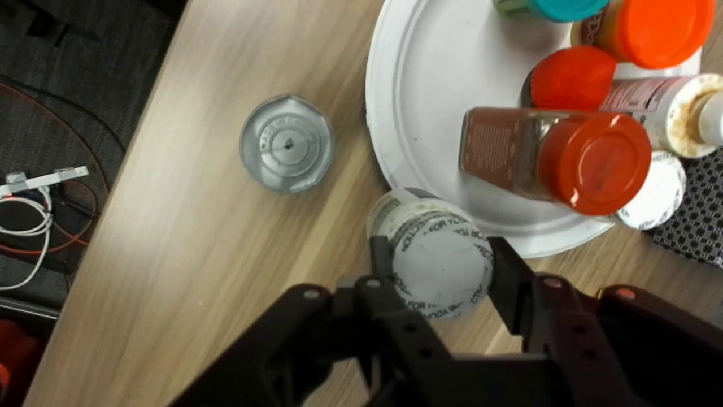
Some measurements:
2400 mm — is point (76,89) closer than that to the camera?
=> Yes
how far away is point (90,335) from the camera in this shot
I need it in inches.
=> 10.5 in
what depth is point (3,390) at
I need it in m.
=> 1.063 m
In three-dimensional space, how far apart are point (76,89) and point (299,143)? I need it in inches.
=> 51.1 in
